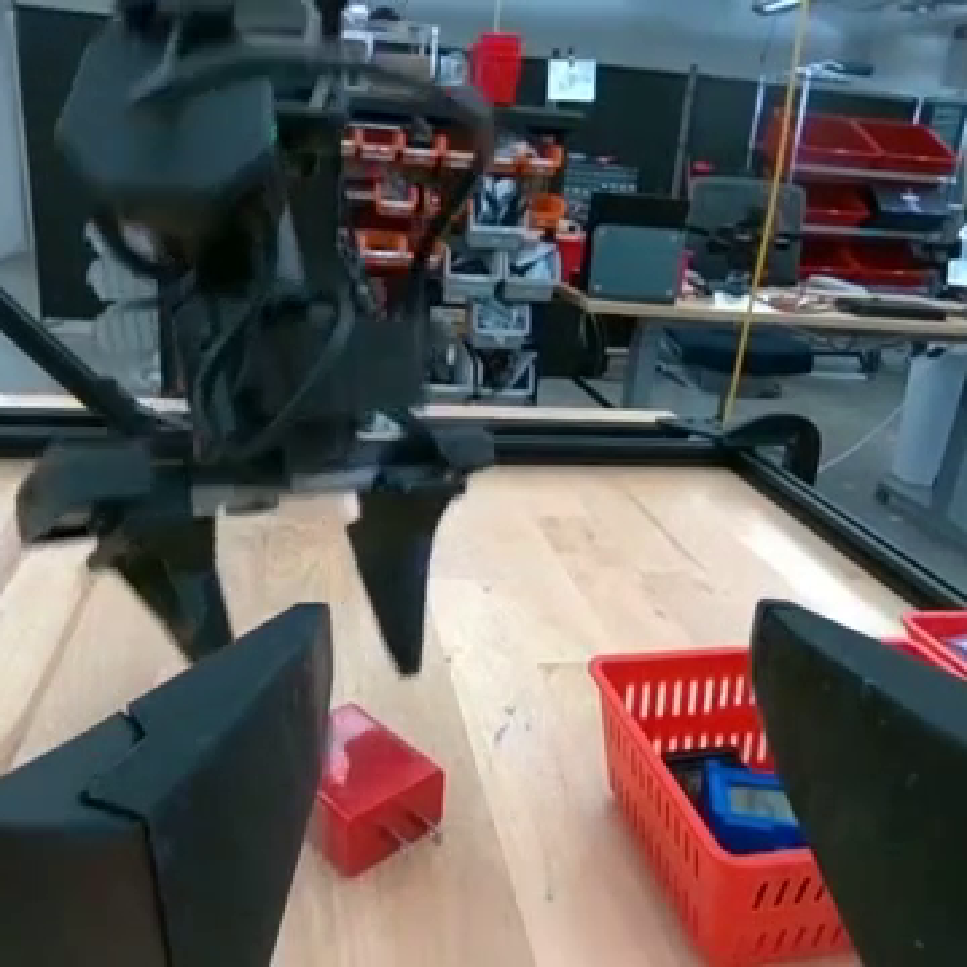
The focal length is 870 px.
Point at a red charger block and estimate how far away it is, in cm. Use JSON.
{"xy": [382, 780], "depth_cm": 31.6}
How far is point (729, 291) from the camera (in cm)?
249.6
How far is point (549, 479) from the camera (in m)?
0.722
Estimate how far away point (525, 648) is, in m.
0.464
